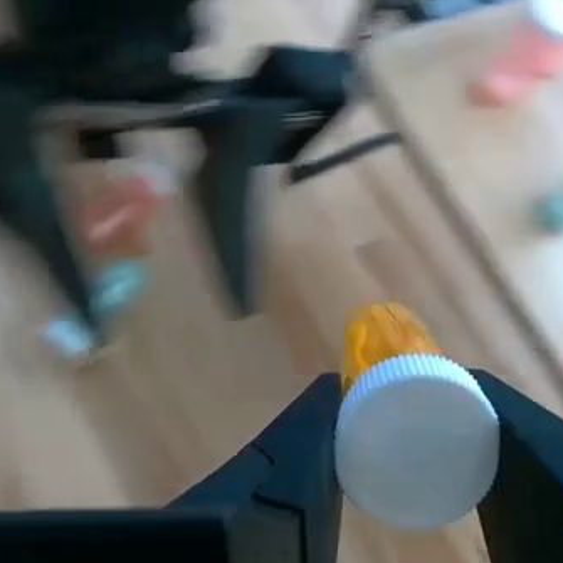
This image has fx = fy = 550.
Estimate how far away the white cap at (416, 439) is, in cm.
8.6
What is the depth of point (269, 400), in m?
0.366
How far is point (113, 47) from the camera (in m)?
0.171
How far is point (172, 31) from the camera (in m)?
0.178
